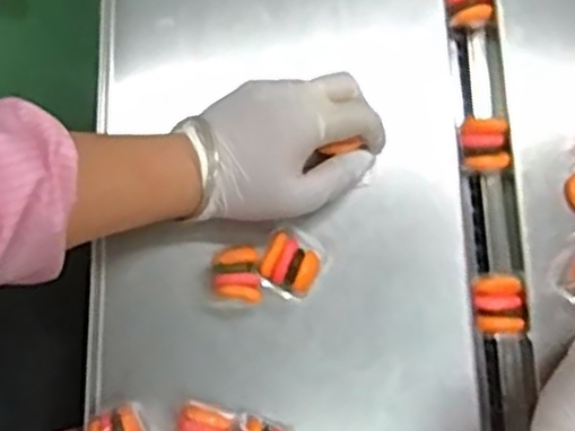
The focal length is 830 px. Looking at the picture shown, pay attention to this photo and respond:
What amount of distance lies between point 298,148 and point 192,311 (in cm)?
12.9

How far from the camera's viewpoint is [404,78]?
548mm

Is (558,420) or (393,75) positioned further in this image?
(393,75)

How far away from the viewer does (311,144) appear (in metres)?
0.486

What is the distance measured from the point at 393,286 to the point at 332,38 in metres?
0.164

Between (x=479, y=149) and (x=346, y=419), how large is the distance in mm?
189

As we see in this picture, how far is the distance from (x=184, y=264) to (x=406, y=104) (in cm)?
17.7

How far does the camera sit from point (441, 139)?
1.792ft

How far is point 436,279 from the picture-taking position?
532 millimetres

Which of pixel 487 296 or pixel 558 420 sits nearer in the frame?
pixel 558 420

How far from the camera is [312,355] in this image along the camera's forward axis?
532 mm

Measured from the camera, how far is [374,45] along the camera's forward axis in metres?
0.548

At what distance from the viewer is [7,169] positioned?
1.208 feet

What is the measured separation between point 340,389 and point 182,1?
10.72 inches

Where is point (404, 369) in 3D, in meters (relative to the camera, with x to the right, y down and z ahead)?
(0.068, 0.090, 0.527)

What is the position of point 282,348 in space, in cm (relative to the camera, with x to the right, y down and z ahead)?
(-0.4, 8.1, 53.2)

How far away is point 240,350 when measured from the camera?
1.741 feet

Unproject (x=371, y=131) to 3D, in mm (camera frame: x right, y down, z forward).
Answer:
(49, -51, 500)

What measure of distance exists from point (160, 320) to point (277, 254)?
8.9 cm

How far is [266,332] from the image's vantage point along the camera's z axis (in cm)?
53.3
